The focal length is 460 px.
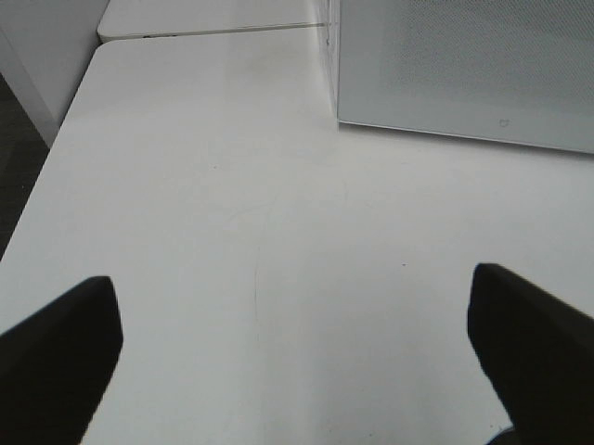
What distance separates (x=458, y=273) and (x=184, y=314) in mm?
235

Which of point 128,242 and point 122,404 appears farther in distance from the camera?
point 128,242

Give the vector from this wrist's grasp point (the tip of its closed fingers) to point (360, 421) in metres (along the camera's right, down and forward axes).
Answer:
(0.045, 0.121, 0.201)

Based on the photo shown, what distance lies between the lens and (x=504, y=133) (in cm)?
47.6

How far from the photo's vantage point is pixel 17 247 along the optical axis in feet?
1.448

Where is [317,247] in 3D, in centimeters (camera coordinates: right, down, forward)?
(2.1, 4.1, 42.0)

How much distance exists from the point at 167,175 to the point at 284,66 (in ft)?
0.759

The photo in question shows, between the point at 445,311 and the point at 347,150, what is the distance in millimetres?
205

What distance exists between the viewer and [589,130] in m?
0.450

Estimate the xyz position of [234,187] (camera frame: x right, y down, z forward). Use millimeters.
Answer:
(-63, -15, 475)

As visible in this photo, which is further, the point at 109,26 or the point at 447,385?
the point at 109,26

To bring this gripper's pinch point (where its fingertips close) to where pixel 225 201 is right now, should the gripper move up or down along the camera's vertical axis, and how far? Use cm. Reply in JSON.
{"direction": "up", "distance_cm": 3.2}

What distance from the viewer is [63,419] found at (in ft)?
0.311

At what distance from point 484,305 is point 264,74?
0.537 metres

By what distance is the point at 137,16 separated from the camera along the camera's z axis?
2.384ft

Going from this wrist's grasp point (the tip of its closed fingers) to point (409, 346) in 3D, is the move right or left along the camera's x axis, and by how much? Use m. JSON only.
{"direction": "right", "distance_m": 0.088}

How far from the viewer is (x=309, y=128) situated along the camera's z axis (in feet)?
1.739

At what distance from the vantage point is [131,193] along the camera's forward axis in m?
0.479

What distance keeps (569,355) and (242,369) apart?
299 millimetres

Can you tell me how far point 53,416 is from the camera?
9.1 cm

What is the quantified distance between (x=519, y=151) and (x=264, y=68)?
33.2 centimetres

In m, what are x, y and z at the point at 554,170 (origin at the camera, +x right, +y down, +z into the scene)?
(0.260, -0.032, 0.463)

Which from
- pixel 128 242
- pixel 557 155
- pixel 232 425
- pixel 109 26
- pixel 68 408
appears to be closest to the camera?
pixel 68 408

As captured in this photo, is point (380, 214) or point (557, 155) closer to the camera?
point (380, 214)

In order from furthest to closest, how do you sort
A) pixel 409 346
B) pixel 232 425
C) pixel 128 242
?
pixel 128 242 → pixel 409 346 → pixel 232 425

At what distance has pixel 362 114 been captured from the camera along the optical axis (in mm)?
493

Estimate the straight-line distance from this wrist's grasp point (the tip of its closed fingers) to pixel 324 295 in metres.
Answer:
0.272
